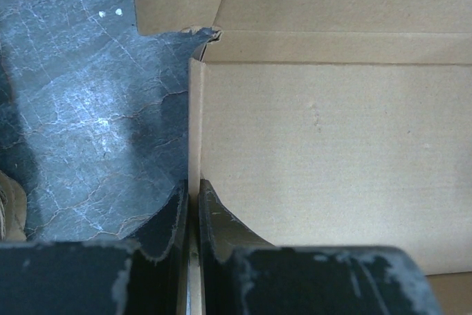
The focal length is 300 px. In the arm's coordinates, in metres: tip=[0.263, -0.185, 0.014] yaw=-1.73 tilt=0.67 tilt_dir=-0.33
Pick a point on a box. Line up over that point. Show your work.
Box: at (338, 69)
Where the gripper would land: (193, 185)
Gap right in the picture ≈ 0.072 m
Gap up in the picture ≈ 0.056 m
Picture right, in the arm's axes = (cos(yaw), sin(yaw)) = (cos(-1.73), sin(-1.73)) = (-0.159, -0.987)
Picture up, in the arm's axes = (-sin(yaw), cos(yaw)) = (0.987, -0.159)
Move = gap right × picture right + gap up × picture up = 0.072 × (-0.159, -0.987) + 0.056 × (0.987, -0.159) = (0.044, -0.080) m
Target = tip + move = (0.263, -0.185) + (0.044, -0.080) = (0.307, -0.265) m
Distance to move = √(0.044² + (-0.080)²) = 0.091 m
Lined up before moving (within 0.02 m)? 0.091 ≥ 0.02, so no
